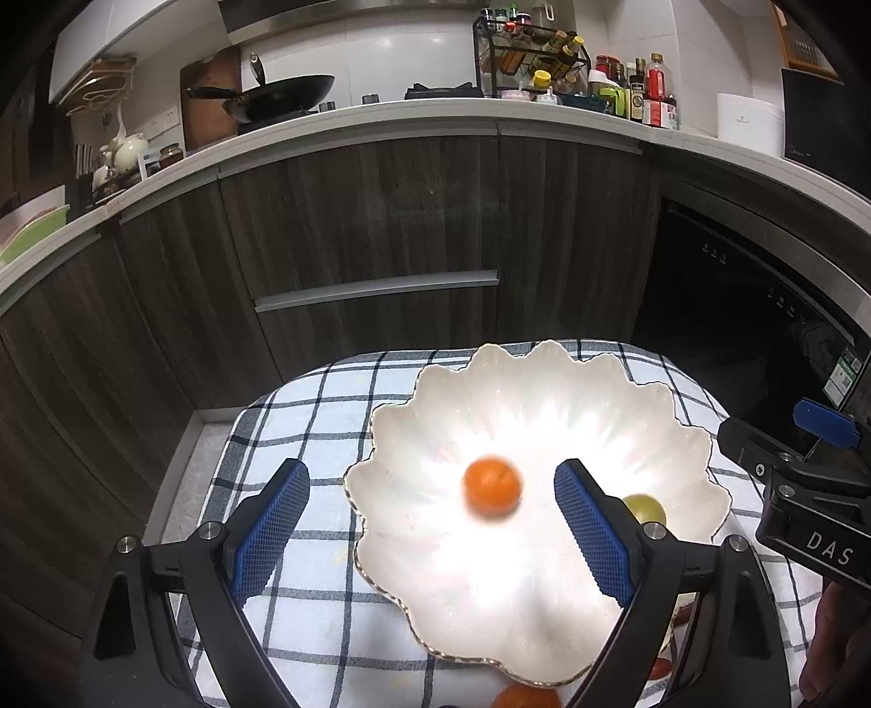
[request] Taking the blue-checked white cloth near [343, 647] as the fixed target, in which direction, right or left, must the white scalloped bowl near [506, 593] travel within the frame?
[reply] left
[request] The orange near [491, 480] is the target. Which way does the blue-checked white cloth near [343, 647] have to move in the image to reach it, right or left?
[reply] right
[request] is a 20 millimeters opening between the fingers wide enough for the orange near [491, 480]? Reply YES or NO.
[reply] NO
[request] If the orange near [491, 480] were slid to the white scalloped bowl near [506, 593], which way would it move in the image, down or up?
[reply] down
